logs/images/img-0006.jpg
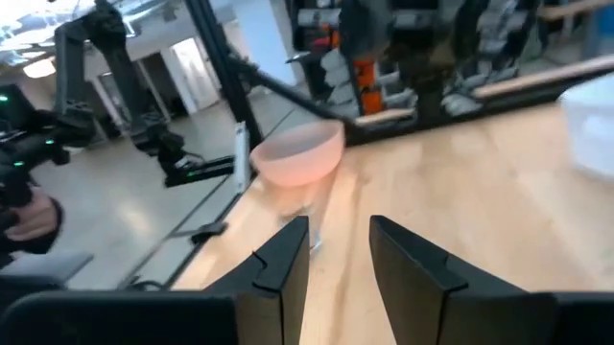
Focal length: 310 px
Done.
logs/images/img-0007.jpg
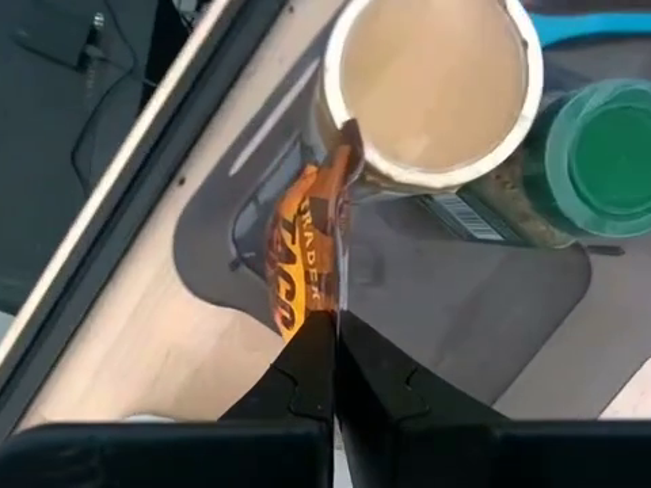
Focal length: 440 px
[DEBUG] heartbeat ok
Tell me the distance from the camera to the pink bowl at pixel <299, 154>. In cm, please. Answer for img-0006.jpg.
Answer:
49.2 cm
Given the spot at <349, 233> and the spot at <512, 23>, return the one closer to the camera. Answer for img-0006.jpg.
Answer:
the spot at <512, 23>
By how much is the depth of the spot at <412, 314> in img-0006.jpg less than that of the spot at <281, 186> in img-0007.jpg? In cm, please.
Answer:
15.0 cm
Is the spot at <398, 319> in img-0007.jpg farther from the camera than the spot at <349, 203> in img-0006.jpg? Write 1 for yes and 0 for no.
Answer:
0
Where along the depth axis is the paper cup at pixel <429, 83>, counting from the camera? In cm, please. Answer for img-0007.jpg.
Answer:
11.6 cm
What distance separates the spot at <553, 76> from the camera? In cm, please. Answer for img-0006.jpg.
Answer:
55.8 cm
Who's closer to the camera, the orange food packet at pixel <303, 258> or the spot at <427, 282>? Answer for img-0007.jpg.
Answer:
the orange food packet at pixel <303, 258>
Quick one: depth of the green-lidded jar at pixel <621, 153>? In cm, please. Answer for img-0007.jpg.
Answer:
12.6 cm
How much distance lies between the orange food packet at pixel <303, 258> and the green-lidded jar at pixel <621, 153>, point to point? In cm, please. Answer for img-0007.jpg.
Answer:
9.2 cm
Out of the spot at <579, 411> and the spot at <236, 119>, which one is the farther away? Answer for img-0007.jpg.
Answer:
the spot at <579, 411>
